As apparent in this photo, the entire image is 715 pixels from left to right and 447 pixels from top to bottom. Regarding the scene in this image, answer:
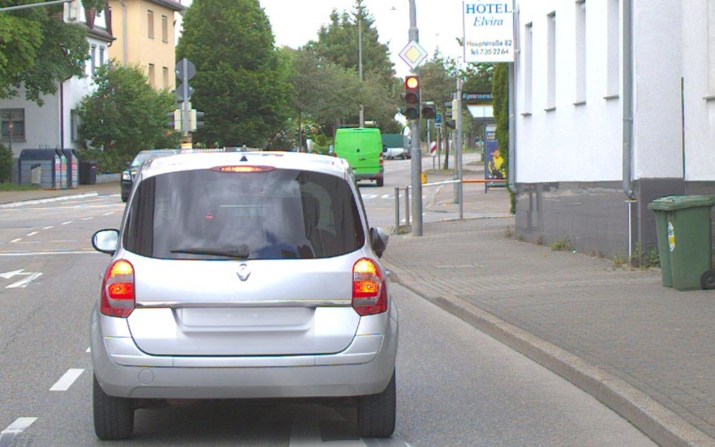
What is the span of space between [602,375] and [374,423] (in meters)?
3.40

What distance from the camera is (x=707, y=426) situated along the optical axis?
39.7 feet

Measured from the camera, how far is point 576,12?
3248 centimetres

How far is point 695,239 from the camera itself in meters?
22.4

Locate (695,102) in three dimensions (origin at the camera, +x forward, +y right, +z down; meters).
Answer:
(27.17, 4.10, -1.46)

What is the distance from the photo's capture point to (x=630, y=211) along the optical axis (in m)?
28.9

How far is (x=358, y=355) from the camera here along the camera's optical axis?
37.7 feet

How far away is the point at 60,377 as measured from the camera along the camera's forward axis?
52.2 feet

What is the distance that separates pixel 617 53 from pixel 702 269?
25.4ft

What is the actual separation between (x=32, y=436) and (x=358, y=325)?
2193 millimetres

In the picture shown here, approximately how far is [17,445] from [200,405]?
130 centimetres

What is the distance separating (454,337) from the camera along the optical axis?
64.5ft

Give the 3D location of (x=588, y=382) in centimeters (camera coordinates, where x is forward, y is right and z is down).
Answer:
(1509, 156, 106)

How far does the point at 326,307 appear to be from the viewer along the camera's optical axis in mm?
11487

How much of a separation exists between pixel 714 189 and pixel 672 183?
3329 millimetres

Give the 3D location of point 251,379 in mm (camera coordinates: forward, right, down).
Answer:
(11420, -543, 791)

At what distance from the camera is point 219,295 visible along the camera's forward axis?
11440 mm
